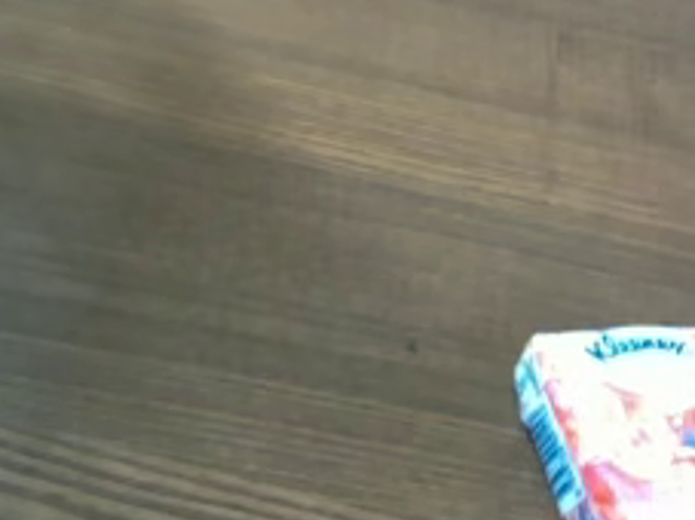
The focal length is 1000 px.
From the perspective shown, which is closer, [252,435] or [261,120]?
[252,435]

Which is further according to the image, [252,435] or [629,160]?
[629,160]

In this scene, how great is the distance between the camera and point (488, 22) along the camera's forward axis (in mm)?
400

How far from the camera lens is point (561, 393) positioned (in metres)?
0.27

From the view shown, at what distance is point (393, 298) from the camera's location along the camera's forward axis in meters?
0.31

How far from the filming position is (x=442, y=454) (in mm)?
280

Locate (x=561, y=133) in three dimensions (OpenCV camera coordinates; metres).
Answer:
(0.073, -0.044, 0.371)

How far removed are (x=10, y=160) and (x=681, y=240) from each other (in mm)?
221

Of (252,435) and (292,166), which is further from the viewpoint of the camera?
(292,166)

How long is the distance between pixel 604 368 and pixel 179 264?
12.3 cm

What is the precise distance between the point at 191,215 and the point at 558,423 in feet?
0.41

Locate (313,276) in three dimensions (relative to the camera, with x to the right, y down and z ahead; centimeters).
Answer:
(-1.1, 0.5, 30.7)

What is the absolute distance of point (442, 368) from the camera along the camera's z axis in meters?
0.30

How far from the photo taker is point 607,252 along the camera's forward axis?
341 mm

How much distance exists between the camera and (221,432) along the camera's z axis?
26.7cm

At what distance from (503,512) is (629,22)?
8.84 inches

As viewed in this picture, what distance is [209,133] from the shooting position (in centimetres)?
33.3

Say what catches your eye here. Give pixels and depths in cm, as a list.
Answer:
- orange-red packet (668, 466): 26.1 cm
